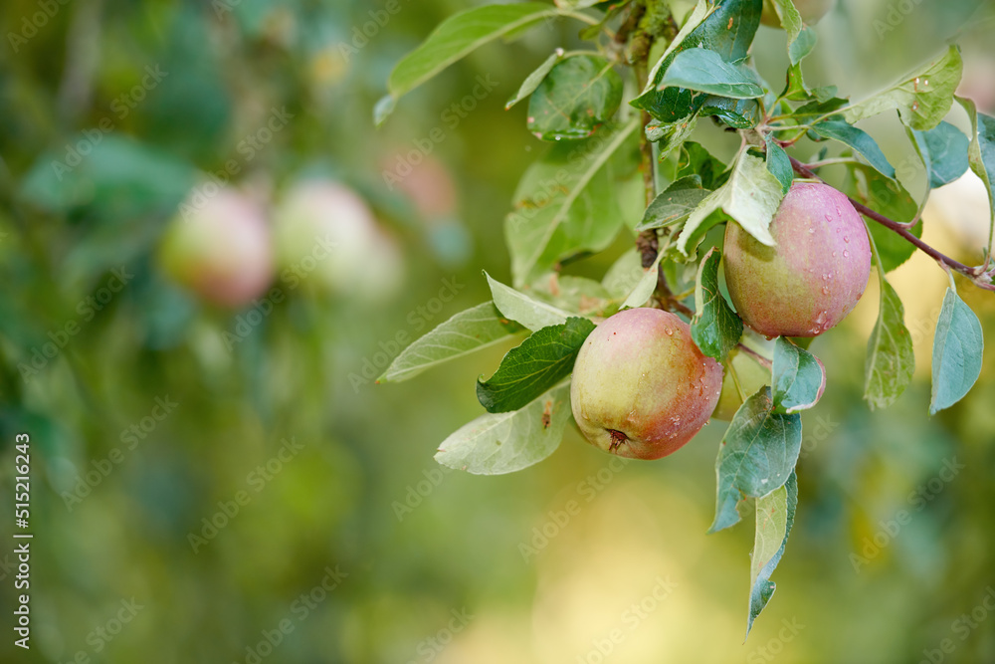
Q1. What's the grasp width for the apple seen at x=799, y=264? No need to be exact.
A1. The apple seen at x=799, y=264: about 0.06 m.

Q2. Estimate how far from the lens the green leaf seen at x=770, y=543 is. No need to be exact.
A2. Depth: 0.47 m.

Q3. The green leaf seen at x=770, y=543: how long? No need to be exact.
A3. It comes to about 0.07 m.

